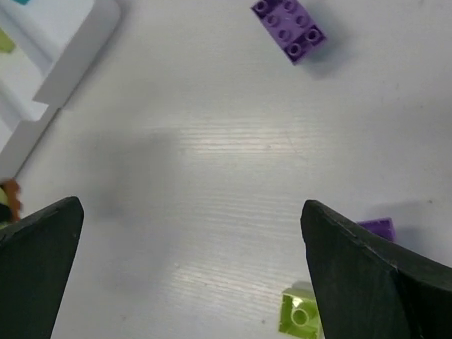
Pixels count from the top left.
> Exercise: find the lateral displacement from the fingertips to the lime green studded plastic brick at (299, 308). Use millimetres.
77 to the right
> tcp to the lime green studded plastic brick at (299, 308) along the approach axis, how far
Use millimetres. Digits only.
22
